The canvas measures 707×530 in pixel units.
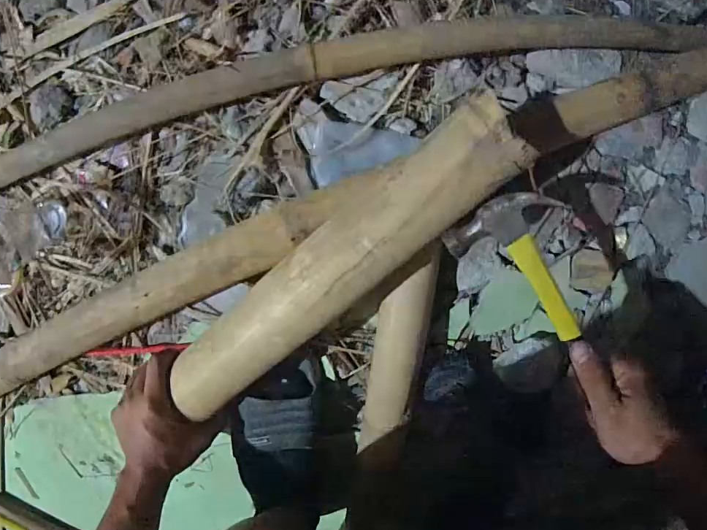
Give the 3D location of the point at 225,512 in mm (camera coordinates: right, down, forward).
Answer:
(-165, 326, 508)

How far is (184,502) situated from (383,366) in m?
0.35

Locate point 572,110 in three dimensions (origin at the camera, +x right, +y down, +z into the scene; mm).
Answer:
(213, -149, 379)

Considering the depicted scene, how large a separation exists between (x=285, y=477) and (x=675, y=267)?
1.936 ft

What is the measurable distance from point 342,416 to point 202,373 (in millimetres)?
197

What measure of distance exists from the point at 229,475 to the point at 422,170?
17.91 inches

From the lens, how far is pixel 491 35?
1.211 feet

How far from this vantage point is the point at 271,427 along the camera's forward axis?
0.48 m

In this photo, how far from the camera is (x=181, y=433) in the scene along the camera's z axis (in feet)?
1.34

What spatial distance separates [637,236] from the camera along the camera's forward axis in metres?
0.48

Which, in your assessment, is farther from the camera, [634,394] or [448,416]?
[448,416]

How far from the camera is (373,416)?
48.5 centimetres

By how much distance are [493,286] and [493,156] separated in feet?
0.81

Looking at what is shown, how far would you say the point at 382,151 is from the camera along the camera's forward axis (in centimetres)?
44.4

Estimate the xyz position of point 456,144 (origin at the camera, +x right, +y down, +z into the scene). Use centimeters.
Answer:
(7.6, -8.8, 31.6)

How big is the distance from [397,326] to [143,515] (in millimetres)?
324

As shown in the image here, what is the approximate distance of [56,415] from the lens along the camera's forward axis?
507 mm

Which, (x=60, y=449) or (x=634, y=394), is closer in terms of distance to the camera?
(x=634, y=394)

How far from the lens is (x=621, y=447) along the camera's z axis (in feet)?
0.94

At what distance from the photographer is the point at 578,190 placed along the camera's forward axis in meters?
0.46
